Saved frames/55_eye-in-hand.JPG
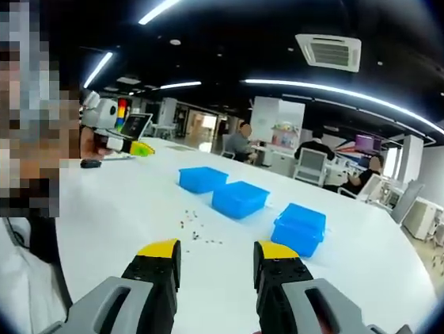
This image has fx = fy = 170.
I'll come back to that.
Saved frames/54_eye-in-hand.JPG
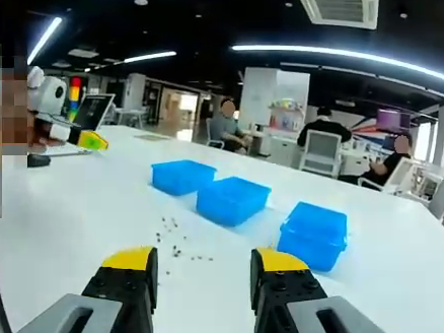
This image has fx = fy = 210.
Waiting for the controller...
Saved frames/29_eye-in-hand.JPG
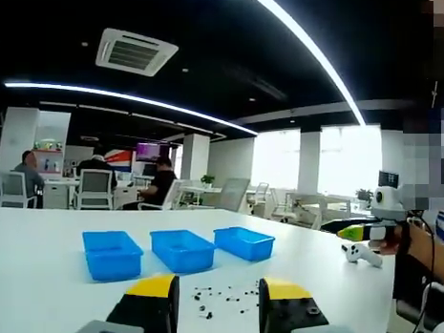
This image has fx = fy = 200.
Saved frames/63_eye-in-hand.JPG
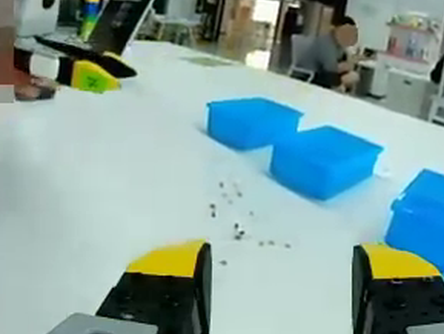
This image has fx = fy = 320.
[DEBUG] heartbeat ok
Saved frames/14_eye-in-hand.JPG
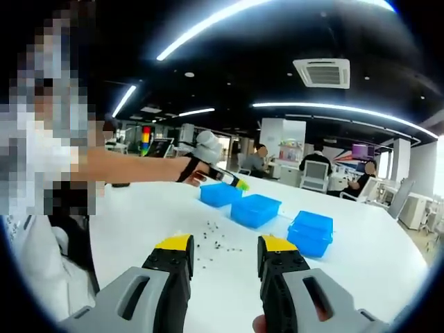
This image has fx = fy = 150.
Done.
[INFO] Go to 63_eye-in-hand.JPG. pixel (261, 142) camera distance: 0.56 m
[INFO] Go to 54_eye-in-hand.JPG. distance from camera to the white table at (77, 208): 0.36 m
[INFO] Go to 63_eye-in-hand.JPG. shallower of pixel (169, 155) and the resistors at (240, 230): The resistors at (240, 230)
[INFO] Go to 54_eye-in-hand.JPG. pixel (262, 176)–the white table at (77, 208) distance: 0.70 m
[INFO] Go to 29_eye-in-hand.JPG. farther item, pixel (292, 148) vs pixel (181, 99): Pixel (292, 148)
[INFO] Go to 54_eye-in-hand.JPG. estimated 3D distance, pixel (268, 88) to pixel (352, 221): 4.20 m
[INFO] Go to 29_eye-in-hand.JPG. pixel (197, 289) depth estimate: 0.33 m
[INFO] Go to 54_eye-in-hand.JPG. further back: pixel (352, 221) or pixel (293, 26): Pixel (293, 26)
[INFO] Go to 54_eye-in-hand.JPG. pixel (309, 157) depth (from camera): 2.53 m
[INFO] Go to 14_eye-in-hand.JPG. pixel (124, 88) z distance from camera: 3.08 m
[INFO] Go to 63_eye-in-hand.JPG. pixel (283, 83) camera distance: 1.14 m
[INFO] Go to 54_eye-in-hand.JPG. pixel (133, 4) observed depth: 2.40 m
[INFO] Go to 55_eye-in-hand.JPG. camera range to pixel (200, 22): 1.81 m
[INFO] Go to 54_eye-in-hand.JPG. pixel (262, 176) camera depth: 0.89 m
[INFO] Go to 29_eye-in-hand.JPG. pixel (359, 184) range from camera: 3.34 m
